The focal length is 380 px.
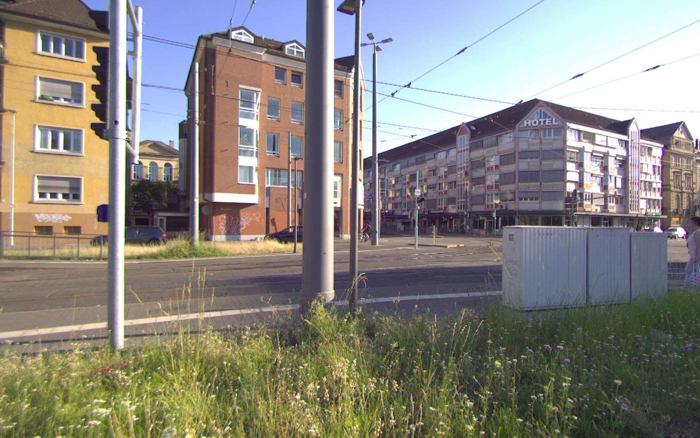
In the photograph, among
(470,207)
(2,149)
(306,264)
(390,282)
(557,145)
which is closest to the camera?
(306,264)

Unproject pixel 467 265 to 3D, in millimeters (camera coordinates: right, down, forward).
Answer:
(3944, 1510, 12667)

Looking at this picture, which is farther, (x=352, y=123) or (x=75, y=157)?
(x=75, y=157)

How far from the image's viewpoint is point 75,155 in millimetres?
27742

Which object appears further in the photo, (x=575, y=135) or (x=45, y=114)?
(x=575, y=135)

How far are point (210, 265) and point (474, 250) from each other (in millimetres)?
13075

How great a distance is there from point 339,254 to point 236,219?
67.5ft

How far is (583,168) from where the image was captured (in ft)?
190

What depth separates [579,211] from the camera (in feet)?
186

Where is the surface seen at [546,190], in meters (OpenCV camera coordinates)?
(29.42, -4.11, 56.14)

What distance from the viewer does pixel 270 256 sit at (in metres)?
15.2

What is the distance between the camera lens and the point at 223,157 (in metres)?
33.1

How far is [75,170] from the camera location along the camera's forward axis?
91.0 ft

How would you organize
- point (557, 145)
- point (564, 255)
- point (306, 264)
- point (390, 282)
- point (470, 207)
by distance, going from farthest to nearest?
point (470, 207) > point (557, 145) > point (390, 282) > point (564, 255) > point (306, 264)

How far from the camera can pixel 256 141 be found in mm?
35314

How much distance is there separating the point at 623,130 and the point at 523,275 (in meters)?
75.1

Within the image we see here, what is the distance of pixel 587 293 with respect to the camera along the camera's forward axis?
17.4 feet

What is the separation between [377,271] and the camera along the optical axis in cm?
1099

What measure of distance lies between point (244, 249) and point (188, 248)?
265 cm

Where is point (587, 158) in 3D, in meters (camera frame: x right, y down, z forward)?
(37.38, -9.19, 59.02)

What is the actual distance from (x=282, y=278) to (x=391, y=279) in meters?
2.70

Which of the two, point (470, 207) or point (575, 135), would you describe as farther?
point (470, 207)

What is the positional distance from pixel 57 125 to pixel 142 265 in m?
22.0
